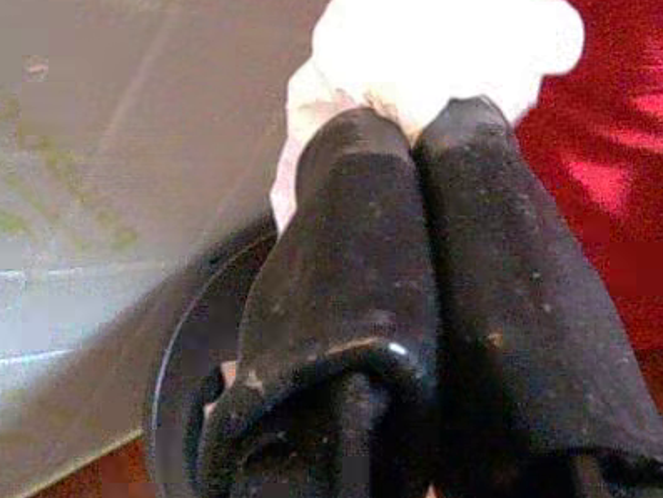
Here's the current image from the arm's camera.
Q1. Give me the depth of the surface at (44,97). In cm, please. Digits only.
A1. 32.3

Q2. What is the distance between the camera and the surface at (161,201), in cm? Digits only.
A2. 42.7

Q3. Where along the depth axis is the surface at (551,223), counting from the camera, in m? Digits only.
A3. 0.063

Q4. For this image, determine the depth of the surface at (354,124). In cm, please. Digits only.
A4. 7.5

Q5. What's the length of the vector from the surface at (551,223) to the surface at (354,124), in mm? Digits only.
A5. 25

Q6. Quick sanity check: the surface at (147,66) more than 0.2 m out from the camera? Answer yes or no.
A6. Yes.

